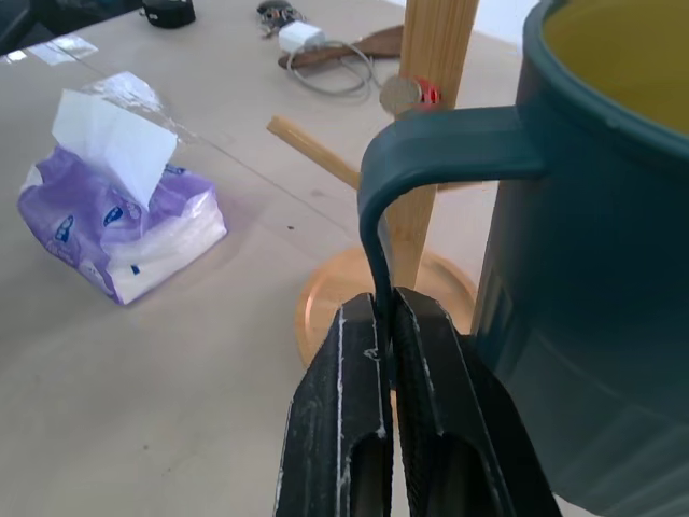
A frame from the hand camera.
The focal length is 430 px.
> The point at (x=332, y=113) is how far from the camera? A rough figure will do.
around 17 in
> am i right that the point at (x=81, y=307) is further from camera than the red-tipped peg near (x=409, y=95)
yes
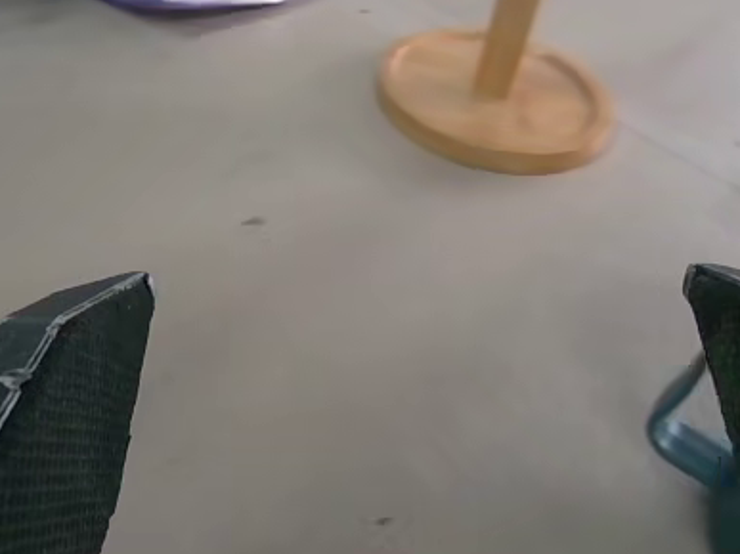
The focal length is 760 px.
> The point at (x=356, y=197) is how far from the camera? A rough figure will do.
around 12 in
